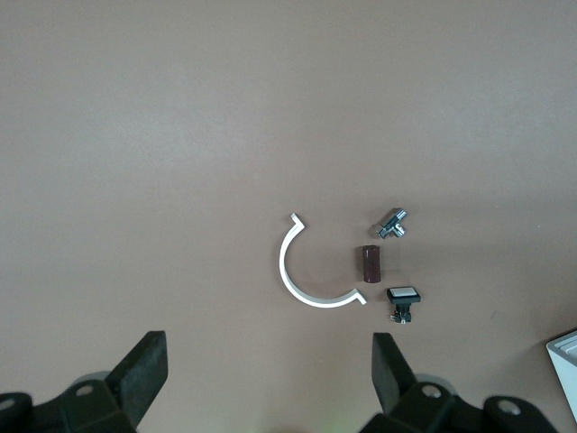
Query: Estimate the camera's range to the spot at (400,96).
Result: 57.5 cm
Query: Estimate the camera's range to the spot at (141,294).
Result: 62.8 cm
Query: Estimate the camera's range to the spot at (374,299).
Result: 63.0 cm
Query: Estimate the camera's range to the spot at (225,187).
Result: 59.8 cm
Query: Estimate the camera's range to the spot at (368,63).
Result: 56.7 cm
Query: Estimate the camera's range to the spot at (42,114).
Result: 57.8 cm
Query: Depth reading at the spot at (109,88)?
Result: 57.2 cm
